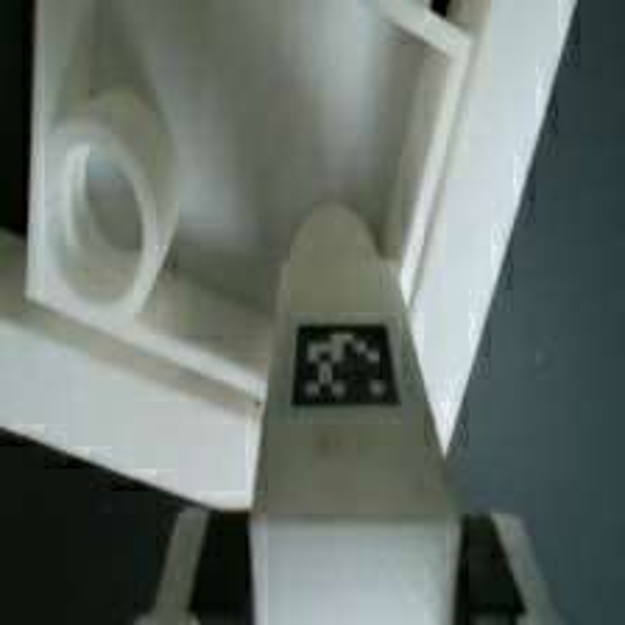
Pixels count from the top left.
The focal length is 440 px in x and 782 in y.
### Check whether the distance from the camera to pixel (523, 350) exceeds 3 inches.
Yes

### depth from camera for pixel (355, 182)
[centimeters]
14.9 centimeters

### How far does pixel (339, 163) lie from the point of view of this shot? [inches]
5.8 inches

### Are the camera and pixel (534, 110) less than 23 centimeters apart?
Yes

